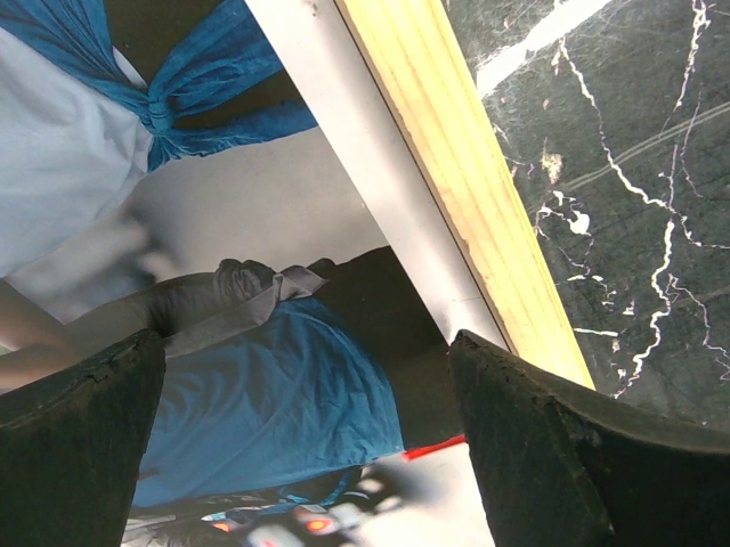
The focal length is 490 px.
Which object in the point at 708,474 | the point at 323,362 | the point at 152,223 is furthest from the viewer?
the point at 323,362

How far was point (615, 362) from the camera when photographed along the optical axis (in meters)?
0.184

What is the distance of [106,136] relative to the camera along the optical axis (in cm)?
11.1

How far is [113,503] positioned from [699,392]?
0.680ft

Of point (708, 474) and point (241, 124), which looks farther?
point (241, 124)

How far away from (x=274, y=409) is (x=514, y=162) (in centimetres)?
10.8

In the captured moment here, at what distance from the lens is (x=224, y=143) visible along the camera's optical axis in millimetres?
118

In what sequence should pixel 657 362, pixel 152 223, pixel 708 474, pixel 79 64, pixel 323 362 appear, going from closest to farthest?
pixel 708 474, pixel 79 64, pixel 152 223, pixel 323 362, pixel 657 362

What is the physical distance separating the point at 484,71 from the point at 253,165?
6.1 centimetres

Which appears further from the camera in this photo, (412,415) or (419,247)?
(412,415)

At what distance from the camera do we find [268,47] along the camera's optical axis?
0.109 metres

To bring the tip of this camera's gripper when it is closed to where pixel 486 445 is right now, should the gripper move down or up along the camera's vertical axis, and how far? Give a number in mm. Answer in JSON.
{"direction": "down", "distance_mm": 22}

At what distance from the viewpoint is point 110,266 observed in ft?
0.421

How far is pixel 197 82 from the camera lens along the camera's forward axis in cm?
11.0

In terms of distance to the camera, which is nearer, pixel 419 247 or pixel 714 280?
pixel 419 247

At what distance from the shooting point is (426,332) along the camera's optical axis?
0.160 m

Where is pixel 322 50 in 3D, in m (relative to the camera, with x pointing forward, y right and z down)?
(0.112, -0.010, -0.051)

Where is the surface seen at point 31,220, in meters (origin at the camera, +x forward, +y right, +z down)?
(0.118, -0.086, -0.014)

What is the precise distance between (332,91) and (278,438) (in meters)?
0.119

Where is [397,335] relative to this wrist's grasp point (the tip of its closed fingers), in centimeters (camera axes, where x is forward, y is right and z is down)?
(1.1, 2.8, 0.1)

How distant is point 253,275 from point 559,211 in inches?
3.53

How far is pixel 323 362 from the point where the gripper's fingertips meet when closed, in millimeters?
16

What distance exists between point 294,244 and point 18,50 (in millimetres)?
78

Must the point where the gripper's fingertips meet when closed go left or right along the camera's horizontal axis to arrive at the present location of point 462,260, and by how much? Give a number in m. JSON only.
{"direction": "right", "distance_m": 0.047}

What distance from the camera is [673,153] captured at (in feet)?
0.474

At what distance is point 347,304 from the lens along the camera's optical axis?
149 millimetres

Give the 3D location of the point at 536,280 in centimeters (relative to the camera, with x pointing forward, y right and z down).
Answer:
(16.1, 5.3, 0.2)
